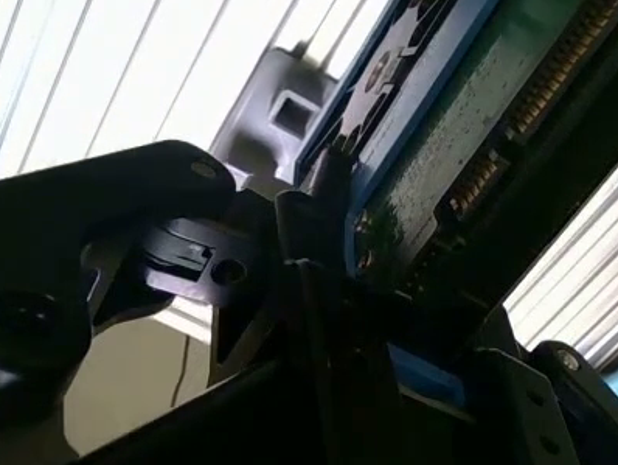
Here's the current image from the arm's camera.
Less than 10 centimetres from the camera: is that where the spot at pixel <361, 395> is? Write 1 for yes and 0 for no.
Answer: 1
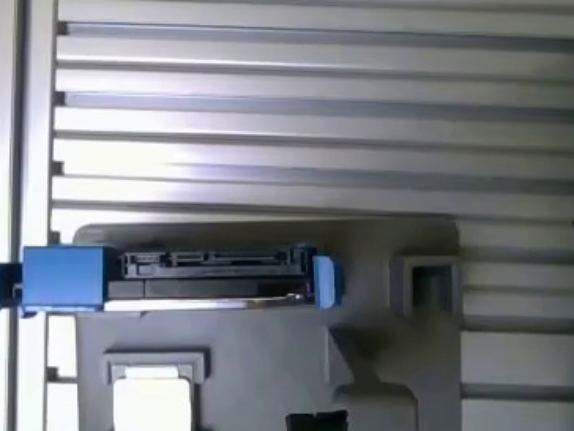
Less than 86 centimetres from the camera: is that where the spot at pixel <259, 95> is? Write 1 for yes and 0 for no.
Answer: 1
